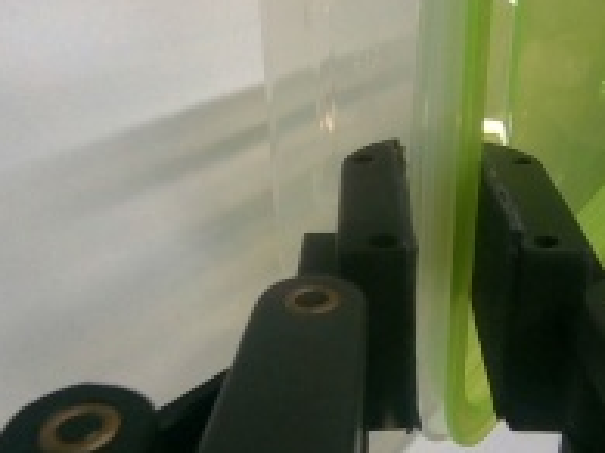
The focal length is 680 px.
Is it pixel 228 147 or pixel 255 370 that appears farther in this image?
pixel 228 147

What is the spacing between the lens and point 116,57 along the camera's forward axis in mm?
166

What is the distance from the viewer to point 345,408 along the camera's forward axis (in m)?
0.061

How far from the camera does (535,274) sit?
8.0cm

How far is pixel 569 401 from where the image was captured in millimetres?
82

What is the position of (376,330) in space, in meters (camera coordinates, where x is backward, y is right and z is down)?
(-0.084, 0.010, 0.013)

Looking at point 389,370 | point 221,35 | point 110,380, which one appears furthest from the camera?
point 221,35

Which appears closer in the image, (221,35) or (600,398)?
(600,398)

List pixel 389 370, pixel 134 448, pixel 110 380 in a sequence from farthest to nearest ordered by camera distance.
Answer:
pixel 110 380
pixel 389 370
pixel 134 448

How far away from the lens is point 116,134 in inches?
6.29

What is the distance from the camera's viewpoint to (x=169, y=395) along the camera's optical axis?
0.486ft

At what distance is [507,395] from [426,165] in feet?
0.117

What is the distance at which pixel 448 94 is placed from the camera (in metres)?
0.096

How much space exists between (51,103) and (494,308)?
0.108m

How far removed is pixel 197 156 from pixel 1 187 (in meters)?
0.046

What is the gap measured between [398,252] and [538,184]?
0.029 m

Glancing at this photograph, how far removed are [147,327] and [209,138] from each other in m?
0.051

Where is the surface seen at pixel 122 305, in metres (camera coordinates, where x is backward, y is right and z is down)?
(-0.148, -0.037, 0.017)

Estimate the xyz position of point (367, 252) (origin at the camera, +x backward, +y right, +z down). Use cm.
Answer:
(-8.2, 0.8, 0.3)

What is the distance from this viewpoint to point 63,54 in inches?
6.20

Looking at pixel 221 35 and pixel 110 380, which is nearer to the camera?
pixel 110 380

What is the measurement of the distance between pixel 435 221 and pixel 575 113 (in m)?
0.106

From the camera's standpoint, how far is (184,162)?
16.8cm
